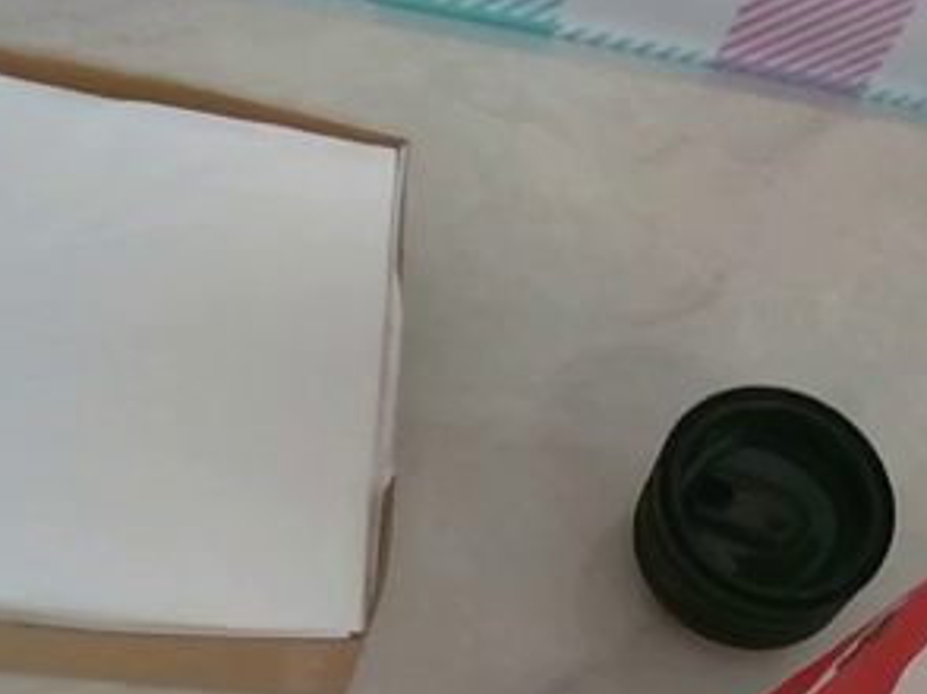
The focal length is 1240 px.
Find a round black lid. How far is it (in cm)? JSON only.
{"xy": [767, 509], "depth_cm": 46.4}
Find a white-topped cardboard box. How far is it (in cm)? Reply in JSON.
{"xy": [23, 399], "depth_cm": 38.0}
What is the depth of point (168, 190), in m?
0.429
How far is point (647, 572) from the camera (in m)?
0.466
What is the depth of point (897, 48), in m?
0.650
